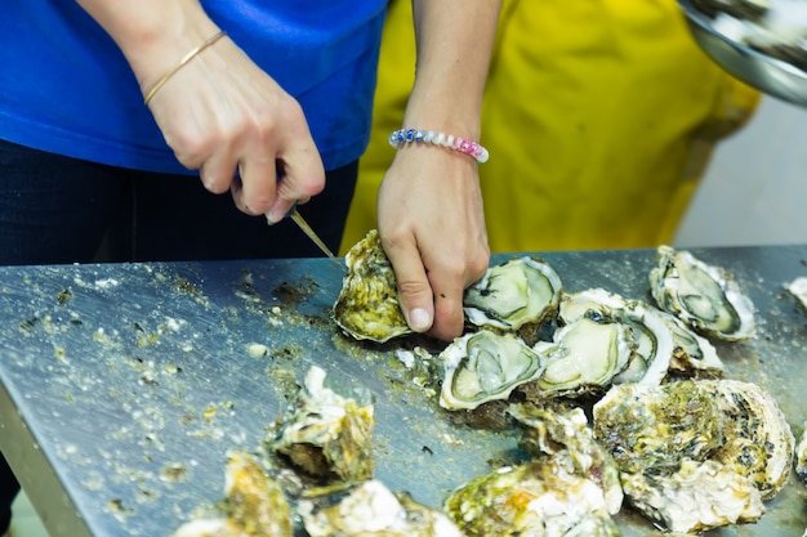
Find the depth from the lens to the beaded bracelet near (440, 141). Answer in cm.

Around 94.6 centimetres.

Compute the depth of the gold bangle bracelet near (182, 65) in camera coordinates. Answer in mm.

798 millimetres from the camera.

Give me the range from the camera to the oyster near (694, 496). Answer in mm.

824 millimetres or so.

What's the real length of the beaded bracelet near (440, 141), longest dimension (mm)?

That's around 67 millimetres.

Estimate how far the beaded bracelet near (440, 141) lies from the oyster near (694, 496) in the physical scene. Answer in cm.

Straight line: 29.1 centimetres.

